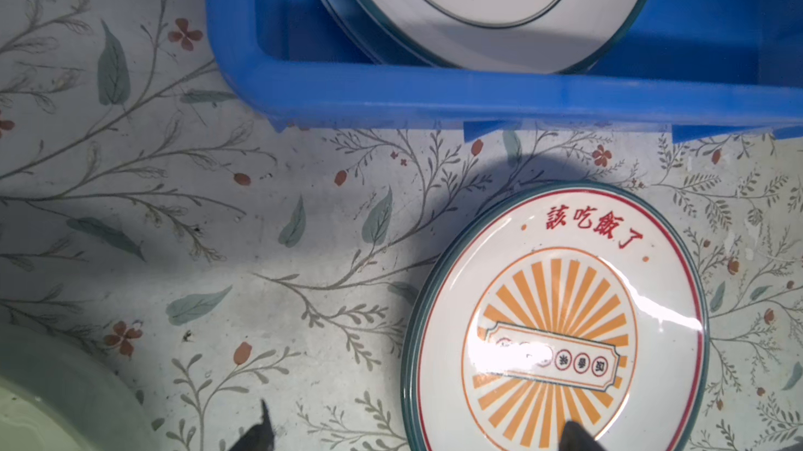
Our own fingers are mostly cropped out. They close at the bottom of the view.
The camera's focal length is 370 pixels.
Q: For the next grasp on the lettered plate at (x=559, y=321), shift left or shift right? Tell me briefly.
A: Hmm, right.
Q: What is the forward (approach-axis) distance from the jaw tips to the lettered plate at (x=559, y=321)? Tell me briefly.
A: Close to 12.1 centimeters.
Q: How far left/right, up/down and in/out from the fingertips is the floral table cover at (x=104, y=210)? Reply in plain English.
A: 14.3 centimeters to the left, 1.9 centimeters up and 10.0 centimeters forward in the hand's frame.
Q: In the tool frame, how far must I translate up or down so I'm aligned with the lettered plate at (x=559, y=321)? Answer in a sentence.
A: In the gripper's own frame, the vertical correction needed to align with the lettered plate at (x=559, y=321) is 6.2 centimeters down.
